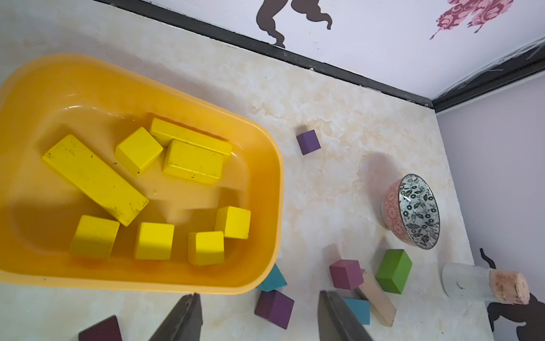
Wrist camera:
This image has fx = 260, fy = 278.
From where the picture was taken, the point at column 129, row 169 is about 10 inches away.
Out of the point at column 480, row 210 and the point at column 356, row 91, the one further from the camera is the point at column 480, row 210.
The distance from the camera to the point at column 213, row 113 is 10 inches.
A straight line from the point at column 236, row 34 to the point at column 319, row 138 would be 8 inches long.
The nearer to the camera, of the point at column 319, row 138 and the point at column 349, row 328, is the point at column 349, row 328.
The point at column 236, row 34 has a depth from the camera of 16 inches.
